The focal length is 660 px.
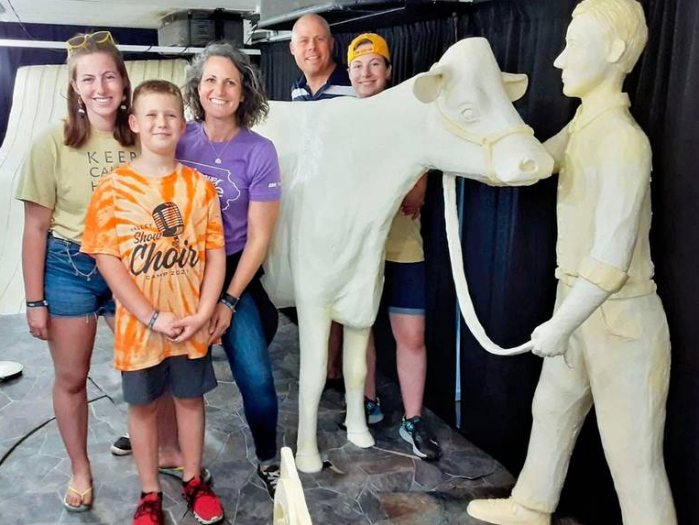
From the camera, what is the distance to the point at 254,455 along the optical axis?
7.81ft

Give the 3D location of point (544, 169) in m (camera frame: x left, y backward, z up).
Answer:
(-0.48, -1.64, 0.23)

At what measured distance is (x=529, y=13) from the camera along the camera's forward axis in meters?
2.07

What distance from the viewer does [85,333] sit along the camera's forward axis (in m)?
1.87

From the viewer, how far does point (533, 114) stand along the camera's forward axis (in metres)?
2.10

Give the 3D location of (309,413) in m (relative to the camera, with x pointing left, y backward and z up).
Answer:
(0.13, -2.20, -0.50)

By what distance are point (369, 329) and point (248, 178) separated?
0.68 metres

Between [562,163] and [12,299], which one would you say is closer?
[562,163]

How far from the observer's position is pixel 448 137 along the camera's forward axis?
179 centimetres

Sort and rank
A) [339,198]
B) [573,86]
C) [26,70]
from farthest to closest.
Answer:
[26,70]
[339,198]
[573,86]

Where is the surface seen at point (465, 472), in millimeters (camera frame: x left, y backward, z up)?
(-410, -2332, -740)

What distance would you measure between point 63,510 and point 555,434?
1.50m

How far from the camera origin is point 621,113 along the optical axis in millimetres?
1568

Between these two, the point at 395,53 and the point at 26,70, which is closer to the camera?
the point at 395,53

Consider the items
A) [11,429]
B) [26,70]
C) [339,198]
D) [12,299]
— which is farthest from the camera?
[26,70]

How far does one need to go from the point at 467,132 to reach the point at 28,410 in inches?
82.4

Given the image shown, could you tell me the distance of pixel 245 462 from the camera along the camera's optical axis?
2337 mm

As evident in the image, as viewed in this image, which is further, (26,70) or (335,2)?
(26,70)

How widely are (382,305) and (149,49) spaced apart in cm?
276

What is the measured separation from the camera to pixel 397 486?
221 cm

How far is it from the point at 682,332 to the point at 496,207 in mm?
778

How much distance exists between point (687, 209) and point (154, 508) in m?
1.67

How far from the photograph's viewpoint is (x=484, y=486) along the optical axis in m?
2.25
